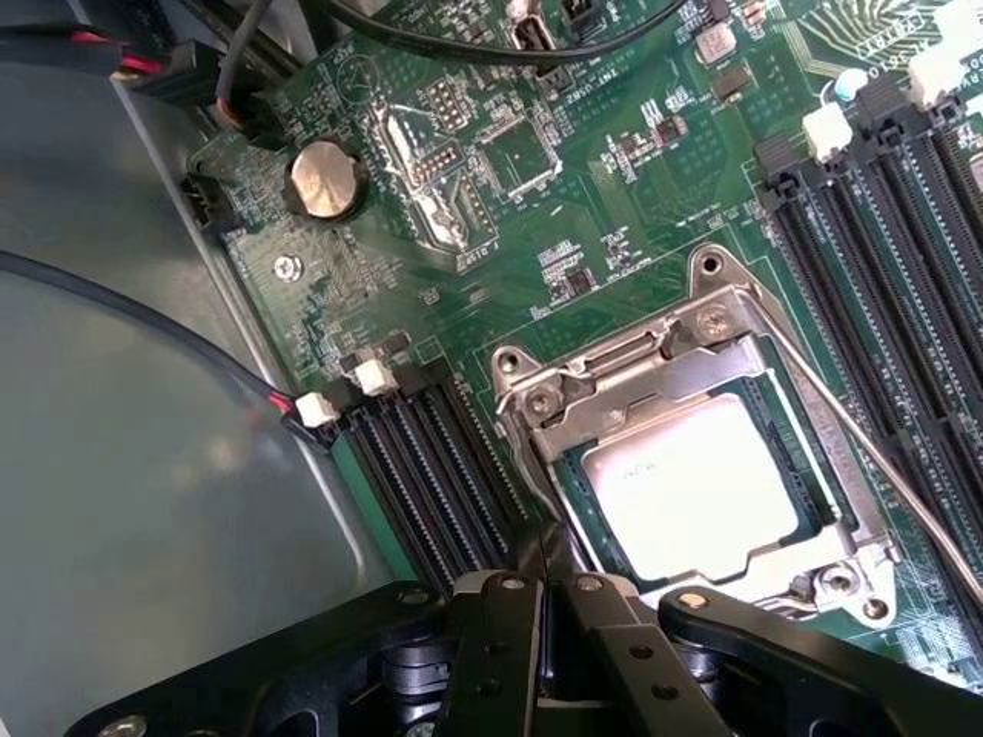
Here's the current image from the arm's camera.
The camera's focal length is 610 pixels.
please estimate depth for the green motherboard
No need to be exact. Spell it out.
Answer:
fifteen centimetres
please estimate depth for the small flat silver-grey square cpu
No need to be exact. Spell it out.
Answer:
fifteen centimetres
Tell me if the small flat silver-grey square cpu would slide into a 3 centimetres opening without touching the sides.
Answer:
no
